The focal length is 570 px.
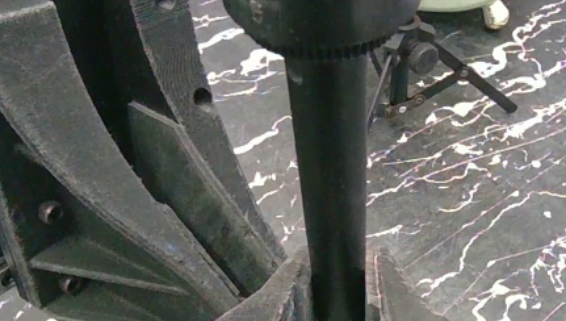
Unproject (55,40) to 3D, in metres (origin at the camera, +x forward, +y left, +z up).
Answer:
(0.147, 0.054, 0.028)

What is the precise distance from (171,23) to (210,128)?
0.106 ft

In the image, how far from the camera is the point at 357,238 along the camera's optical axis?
11.2 cm

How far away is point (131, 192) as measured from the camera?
0.523 ft

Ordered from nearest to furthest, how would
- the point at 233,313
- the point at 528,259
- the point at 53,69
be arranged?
1. the point at 233,313
2. the point at 53,69
3. the point at 528,259

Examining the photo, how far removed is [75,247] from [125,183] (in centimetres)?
3.5

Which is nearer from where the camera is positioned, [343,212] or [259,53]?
[343,212]

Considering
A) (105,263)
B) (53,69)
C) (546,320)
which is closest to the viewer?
(53,69)

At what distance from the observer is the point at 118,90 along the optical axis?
178 millimetres

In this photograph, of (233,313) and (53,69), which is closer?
(233,313)

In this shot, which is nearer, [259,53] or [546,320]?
[546,320]

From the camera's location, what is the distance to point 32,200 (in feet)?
0.55

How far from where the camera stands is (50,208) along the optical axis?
0.563 feet

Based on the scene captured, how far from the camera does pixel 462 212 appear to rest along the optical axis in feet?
1.25

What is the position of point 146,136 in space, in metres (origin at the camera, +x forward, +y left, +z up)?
(0.177, 0.040, 0.007)

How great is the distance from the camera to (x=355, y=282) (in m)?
0.12

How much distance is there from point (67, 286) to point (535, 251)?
0.28 m

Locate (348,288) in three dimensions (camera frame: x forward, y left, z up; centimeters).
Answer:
(12.0, -1.4, -2.7)

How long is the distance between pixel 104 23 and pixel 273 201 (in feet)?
0.82

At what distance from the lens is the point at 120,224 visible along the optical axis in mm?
157

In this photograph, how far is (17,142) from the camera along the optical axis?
0.519 feet

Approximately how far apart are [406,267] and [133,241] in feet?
0.76

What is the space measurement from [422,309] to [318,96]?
0.04m
